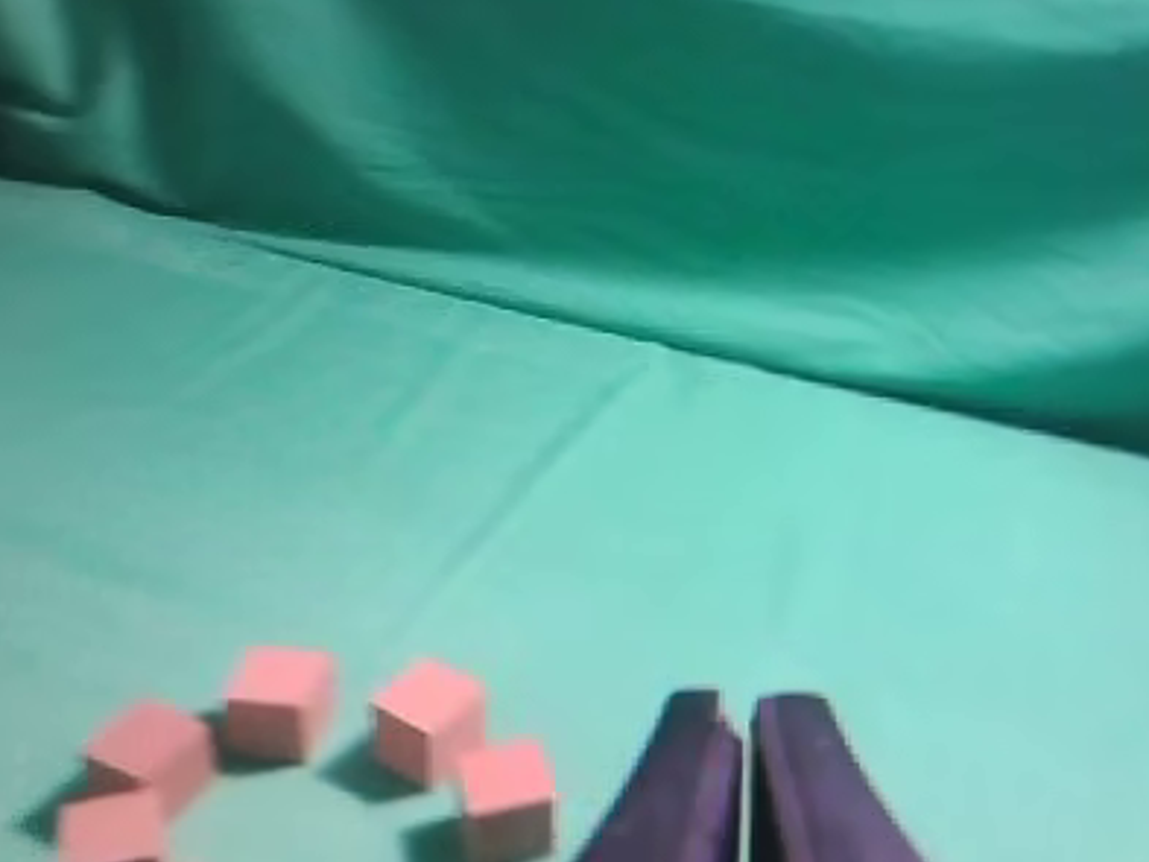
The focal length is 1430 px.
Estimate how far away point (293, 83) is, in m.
0.887
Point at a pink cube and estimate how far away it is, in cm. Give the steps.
Position in the image: (279, 708)
Opposite edges: (273, 757), (286, 646)
Size in pixels = √((286 - 273)² + (757 - 646)²) = 112 px
Actual size ≈ 3.9 cm
Depth = focal length × actual size / size in pixels = 1430 × 3.9 / 112 = 49.8 cm
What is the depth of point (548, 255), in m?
0.878
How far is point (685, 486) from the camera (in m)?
0.697
